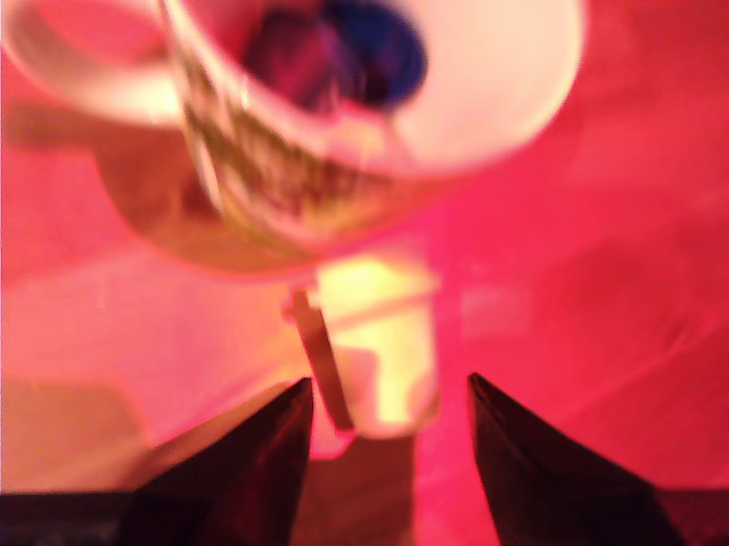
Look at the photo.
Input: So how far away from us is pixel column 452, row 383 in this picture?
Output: ~0.160 m
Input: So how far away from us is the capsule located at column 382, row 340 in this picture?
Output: ~0.149 m
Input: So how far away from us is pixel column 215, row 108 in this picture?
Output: ~0.087 m
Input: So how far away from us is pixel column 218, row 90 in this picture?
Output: ~0.082 m
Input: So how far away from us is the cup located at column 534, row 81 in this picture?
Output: ~0.103 m
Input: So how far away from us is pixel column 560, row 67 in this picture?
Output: ~0.098 m
